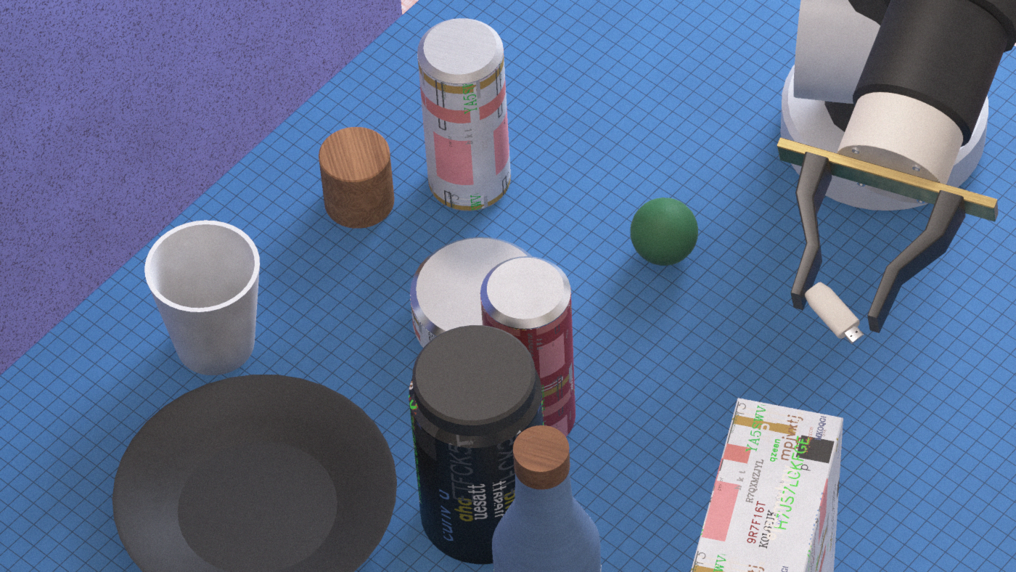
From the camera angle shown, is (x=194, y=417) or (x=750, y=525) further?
(x=194, y=417)

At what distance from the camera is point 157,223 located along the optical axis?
284.0 centimetres

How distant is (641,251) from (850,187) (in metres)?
0.14

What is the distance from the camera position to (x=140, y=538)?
219.1cm

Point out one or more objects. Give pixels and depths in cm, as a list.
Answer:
- jar (469, 433): 208.2 cm
- plate (255, 480): 222.9 cm

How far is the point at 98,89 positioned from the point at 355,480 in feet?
1.85

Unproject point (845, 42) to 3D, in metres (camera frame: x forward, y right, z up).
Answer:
(2.253, 0.206, 0.149)

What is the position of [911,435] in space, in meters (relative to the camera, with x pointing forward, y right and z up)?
(2.237, 0.245, -0.091)

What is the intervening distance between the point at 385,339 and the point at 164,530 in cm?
19.5

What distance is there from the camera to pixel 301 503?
221.8cm

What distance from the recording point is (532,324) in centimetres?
213.4

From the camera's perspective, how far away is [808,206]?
1.96 m

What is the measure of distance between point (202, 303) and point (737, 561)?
501mm

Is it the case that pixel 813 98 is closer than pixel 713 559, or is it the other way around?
pixel 713 559

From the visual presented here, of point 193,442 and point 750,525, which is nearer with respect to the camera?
point 750,525

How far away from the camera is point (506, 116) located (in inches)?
90.84

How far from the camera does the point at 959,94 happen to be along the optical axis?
6.423 ft

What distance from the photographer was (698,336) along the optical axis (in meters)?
2.29
